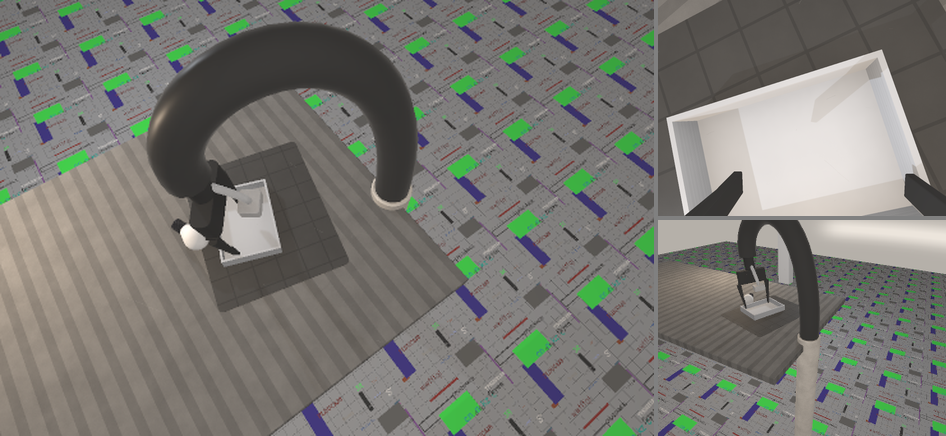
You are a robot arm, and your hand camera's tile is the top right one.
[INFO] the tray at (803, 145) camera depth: 115 millimetres.
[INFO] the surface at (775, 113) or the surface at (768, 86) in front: The surface at (768, 86).
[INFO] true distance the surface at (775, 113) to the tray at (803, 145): 37 millimetres.
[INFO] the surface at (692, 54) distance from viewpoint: 137 millimetres.
